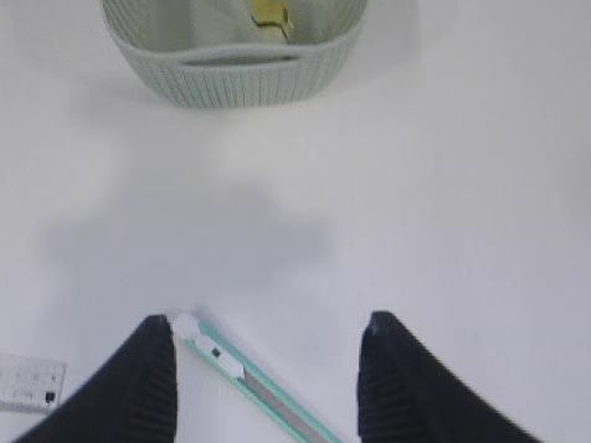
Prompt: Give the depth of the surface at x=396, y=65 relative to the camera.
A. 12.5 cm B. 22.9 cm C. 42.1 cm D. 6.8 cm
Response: C. 42.1 cm

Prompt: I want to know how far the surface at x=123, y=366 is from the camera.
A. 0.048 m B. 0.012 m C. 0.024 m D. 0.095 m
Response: D. 0.095 m

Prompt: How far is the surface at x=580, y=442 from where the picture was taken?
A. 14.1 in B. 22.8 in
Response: A. 14.1 in

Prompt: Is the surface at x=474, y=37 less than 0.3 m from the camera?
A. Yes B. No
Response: B. No

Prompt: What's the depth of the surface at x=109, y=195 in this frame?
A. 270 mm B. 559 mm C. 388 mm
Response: C. 388 mm

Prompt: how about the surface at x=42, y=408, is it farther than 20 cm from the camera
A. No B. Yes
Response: B. Yes

